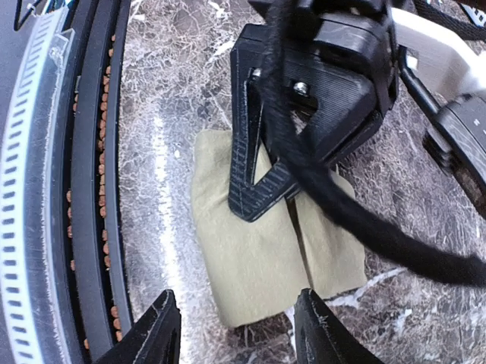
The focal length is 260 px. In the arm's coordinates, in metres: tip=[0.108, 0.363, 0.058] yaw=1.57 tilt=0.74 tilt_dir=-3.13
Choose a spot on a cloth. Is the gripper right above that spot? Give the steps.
Cloth: pixel (260, 265)
Spot straight below the gripper: (237, 308)
Offset right in the image ≈ 0.011 m
Offset up in the image ≈ 0.019 m
Image right, in the arm's axes = (cos(yaw), sin(yaw)) = (cos(1.57), sin(1.57)) = (0.001, 1.000)
Image up, in the arm's axes = (-sin(yaw), cos(yaw)) = (-1.000, 0.001)
Move = offset right × image right + offset up × image up = 0.011 × (0.001, 1.000) + 0.019 × (-1.000, 0.001) = (-0.019, 0.011) m
Goal = tip + move = (0.108, 0.363) + (-0.019, 0.011) = (0.089, 0.374) m
Length of the move = √((-0.019)² + 0.011²) = 0.022 m
Lined up (within 0.02 m)? 0.022 ≥ 0.02, so no
